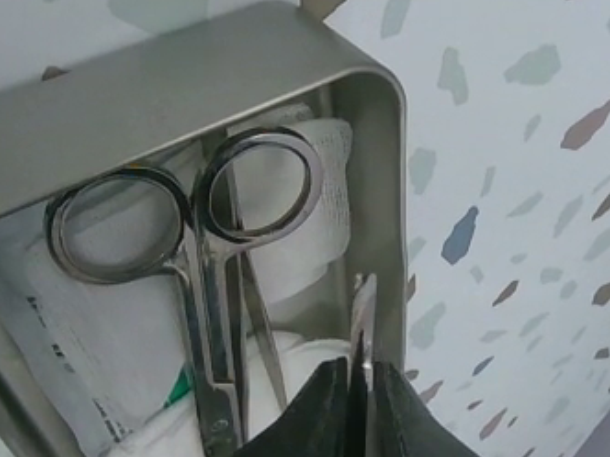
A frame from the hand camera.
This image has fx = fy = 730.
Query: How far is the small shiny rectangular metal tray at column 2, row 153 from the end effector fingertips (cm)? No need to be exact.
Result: 8 cm
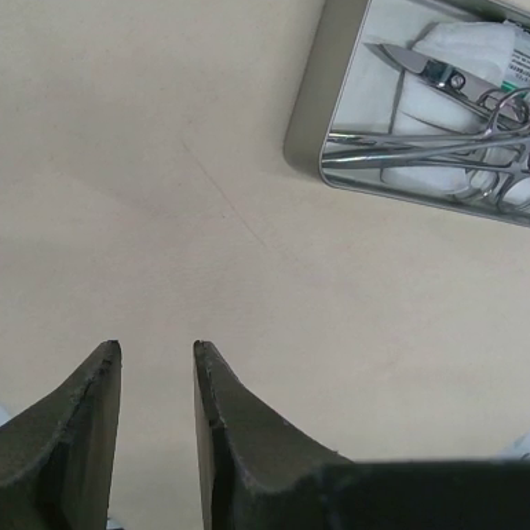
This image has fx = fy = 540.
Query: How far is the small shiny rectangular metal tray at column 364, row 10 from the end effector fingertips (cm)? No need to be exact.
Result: 15 cm
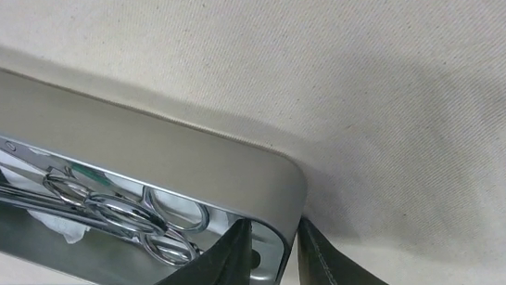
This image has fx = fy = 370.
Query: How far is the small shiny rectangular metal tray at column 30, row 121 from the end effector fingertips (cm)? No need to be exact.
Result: 9 cm
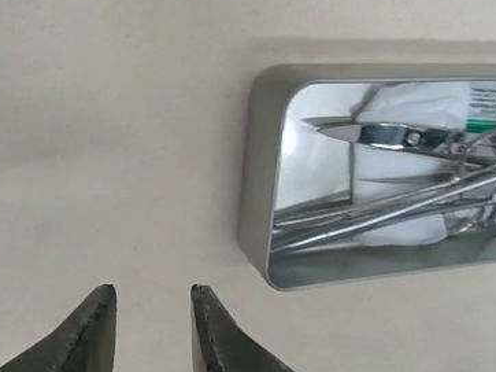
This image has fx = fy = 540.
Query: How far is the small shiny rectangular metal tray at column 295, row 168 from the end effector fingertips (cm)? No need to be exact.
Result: 11 cm
